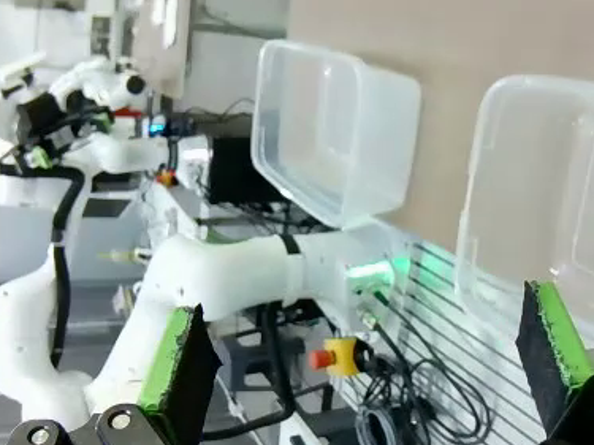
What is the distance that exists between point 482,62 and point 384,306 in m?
0.517

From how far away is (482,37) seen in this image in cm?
58.1

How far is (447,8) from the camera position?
0.631 metres

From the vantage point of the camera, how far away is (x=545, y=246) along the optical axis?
0.517 m

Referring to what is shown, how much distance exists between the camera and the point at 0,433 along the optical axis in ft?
12.655

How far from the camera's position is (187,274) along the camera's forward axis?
869 millimetres

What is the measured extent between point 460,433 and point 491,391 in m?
0.107

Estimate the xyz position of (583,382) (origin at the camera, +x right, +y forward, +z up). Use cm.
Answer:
(5.5, 9.9, -3.2)

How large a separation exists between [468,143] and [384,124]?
10.4 cm

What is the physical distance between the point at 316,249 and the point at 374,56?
0.345 metres

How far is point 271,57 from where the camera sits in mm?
890

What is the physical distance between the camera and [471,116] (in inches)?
24.00

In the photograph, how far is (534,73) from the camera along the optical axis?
0.516 m

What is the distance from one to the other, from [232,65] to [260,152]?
224.4 cm

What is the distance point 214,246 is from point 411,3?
0.472m

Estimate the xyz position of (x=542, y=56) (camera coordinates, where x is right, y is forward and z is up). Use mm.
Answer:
(237, 505, 159)

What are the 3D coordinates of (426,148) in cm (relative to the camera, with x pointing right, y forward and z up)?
(15.9, 68.8, 9.0)

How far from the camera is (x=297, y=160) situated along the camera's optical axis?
103.5 cm
